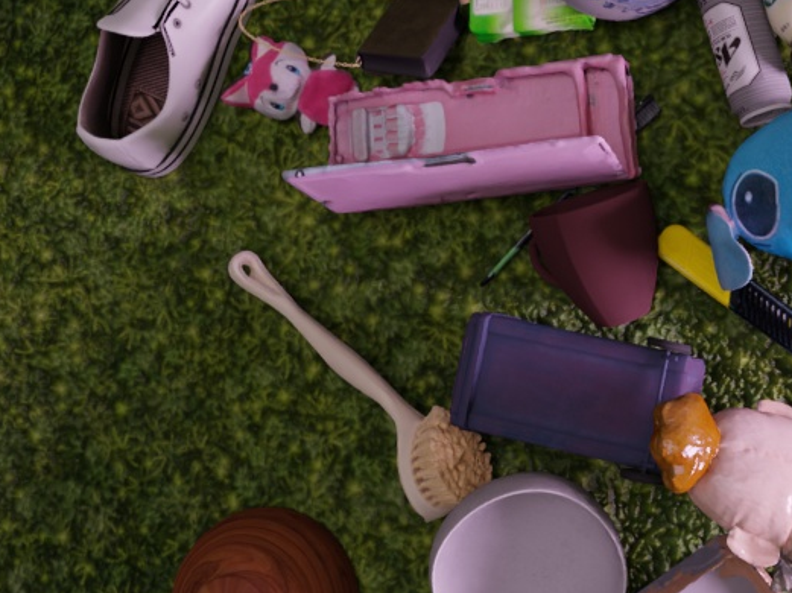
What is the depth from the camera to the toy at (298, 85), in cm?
106.1
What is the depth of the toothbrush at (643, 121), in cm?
101.5
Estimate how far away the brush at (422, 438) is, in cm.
102.4
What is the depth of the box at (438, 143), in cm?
97.2
